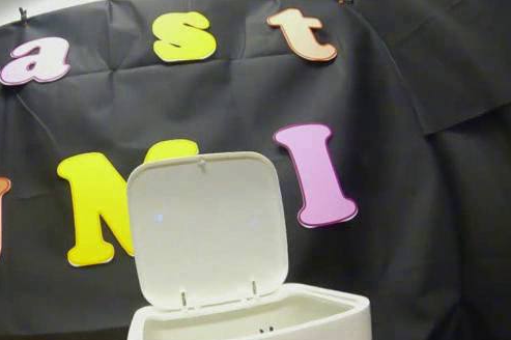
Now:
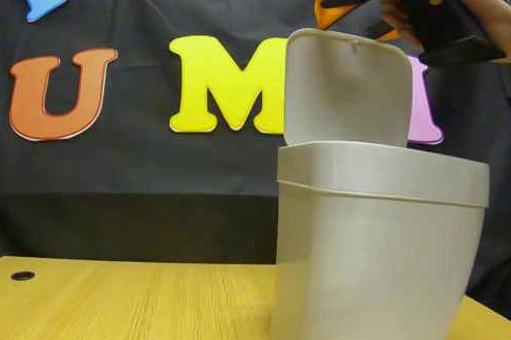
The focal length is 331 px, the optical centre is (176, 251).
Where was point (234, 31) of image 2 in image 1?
[120, 141]
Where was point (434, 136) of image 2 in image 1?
[347, 210]
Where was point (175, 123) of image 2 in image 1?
[73, 258]
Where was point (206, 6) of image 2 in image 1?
[92, 114]
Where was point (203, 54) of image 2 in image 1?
[91, 175]
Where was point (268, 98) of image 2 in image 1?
hidden
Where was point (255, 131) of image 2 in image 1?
hidden
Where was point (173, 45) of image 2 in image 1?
[61, 168]
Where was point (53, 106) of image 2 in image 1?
out of view
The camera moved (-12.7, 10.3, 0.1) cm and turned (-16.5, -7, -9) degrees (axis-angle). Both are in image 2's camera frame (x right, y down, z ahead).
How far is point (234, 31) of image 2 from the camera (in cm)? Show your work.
Same point in image 1: (120, 141)
Lens distortion: too large to triangulate
Depth ≈ 64.1 cm
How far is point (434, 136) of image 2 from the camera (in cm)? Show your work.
Same point in image 1: (347, 210)
Lens distortion: too large to triangulate
Depth ≈ 60.5 cm
